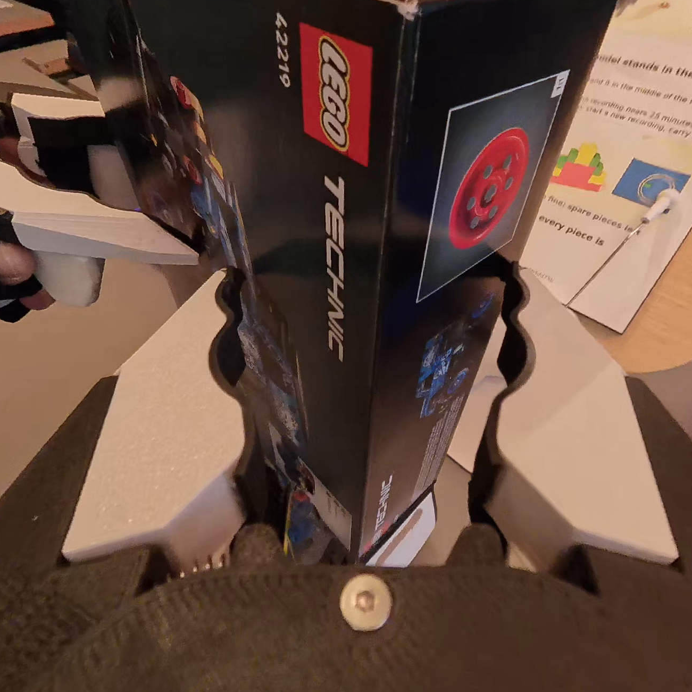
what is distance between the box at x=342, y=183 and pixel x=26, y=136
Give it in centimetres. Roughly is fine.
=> Approx. 21 cm
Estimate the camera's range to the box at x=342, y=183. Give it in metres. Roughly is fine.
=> Approx. 0.09 m
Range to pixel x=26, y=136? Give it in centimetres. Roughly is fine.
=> Approx. 22 cm
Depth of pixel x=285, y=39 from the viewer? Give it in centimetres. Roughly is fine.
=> Approx. 8 cm
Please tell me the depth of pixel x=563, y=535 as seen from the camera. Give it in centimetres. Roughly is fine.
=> Approx. 6 cm
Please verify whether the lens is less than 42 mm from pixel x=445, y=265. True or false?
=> False
